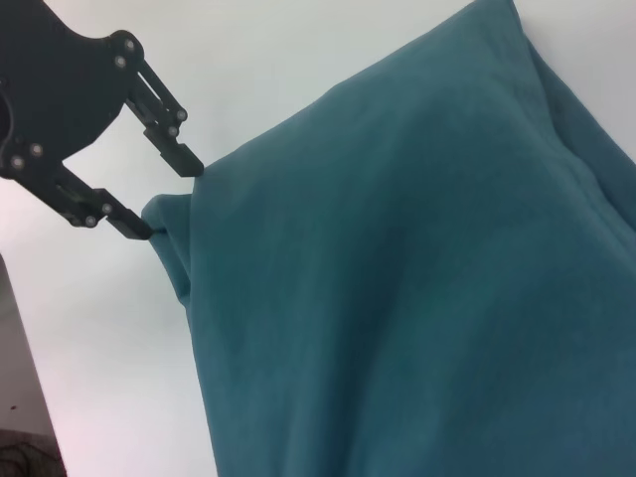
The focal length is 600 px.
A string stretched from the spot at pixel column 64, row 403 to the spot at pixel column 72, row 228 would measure 11.9 cm.
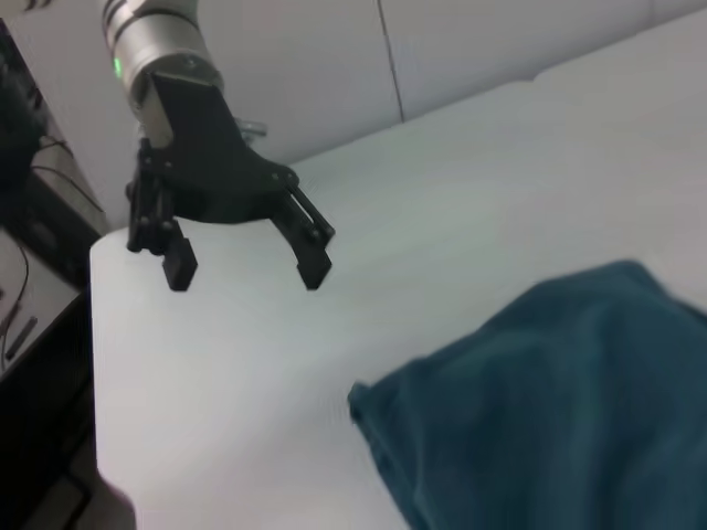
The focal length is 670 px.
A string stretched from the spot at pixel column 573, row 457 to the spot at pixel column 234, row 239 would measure 44.9 cm.
